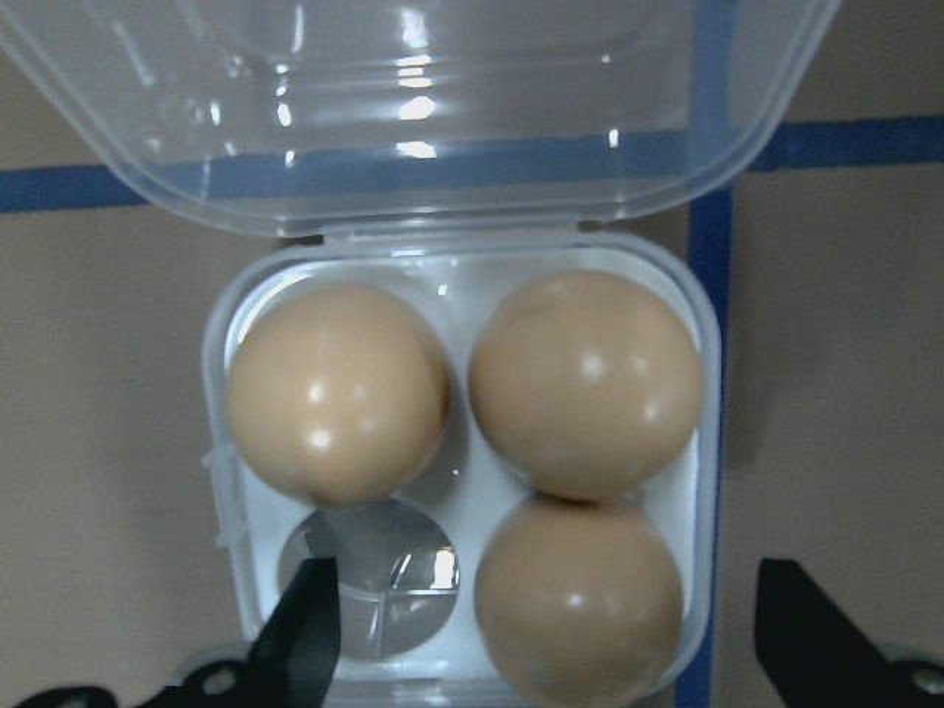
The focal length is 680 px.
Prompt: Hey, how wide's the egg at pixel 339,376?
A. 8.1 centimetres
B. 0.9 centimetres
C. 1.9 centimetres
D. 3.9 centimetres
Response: D

